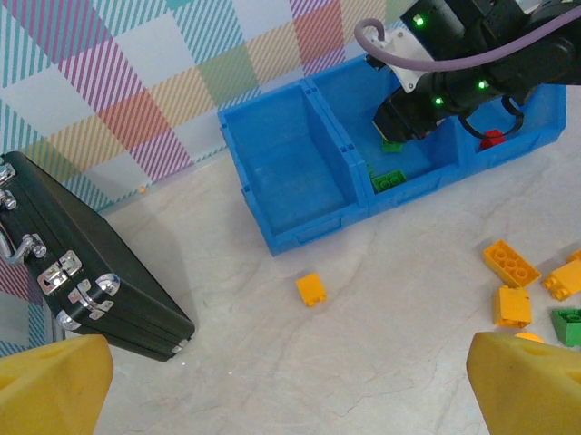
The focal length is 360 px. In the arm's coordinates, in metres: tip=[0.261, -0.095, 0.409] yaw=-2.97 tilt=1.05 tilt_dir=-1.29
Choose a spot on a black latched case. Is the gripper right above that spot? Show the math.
Black latched case: at (83, 263)
Where the gripper would land: (350, 431)
Error right in the image ≈ -0.236 m
Error up in the image ≈ 0.134 m
Image right, in the arm's axes = (cos(yaw), sin(yaw)) = (cos(-2.97), sin(-2.97)) = (-0.985, -0.171)
Image up, in the arm's axes = (-sin(yaw), cos(yaw)) = (0.171, -0.985)
Move = error right * image right + error up * image up = -0.236 * (-0.985, -0.171) + 0.134 * (0.171, -0.985) = (0.255, -0.092) m
Target = tip + move = (0.261, -0.095) + (0.255, -0.092) = (0.516, -0.187) m
Distance to move = sqrt(0.255^2 + (-0.092)^2) = 0.271 m
Lined up (within 0.02 m)? 0.271 >= 0.02, so no
